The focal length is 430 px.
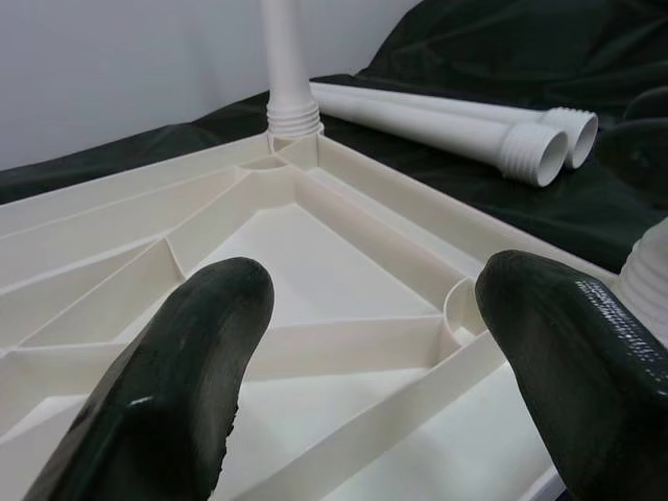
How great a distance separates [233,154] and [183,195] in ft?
0.26

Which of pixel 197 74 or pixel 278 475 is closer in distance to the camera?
pixel 278 475

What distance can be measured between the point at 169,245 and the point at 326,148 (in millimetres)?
185

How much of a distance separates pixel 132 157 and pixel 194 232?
0.24 m

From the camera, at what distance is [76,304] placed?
0.719ft

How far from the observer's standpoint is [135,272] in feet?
0.79

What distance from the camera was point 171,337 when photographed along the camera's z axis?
64 millimetres

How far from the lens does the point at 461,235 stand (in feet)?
0.89

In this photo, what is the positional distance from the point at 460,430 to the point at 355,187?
0.782ft

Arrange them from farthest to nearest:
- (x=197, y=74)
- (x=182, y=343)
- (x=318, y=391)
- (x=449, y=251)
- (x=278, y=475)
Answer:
(x=197, y=74) → (x=449, y=251) → (x=318, y=391) → (x=278, y=475) → (x=182, y=343)

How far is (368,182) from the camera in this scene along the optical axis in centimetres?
34.6

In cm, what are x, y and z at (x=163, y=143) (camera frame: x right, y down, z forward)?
(-19.8, -12.0, 47.8)

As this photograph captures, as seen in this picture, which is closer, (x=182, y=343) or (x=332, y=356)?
(x=182, y=343)

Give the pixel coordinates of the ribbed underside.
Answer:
(313,260)

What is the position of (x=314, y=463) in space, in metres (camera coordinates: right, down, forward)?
(-0.008, 0.072, 0.143)

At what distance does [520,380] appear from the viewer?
85 millimetres

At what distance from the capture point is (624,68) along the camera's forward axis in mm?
519

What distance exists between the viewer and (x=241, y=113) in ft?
1.80
